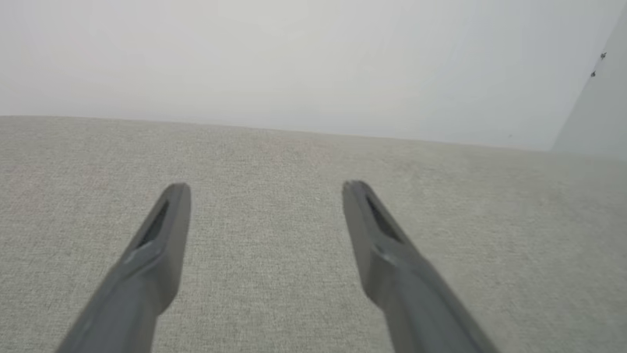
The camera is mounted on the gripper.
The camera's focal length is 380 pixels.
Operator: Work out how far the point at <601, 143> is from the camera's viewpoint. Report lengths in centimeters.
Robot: 82.6cm
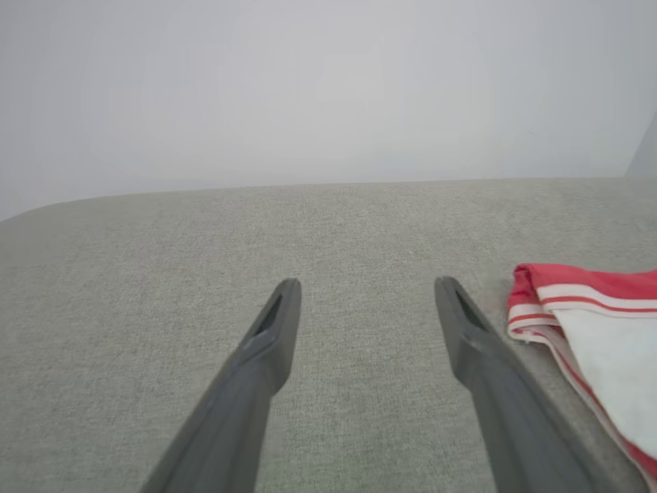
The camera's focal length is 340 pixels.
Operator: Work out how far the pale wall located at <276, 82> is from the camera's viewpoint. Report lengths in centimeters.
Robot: 47.9cm
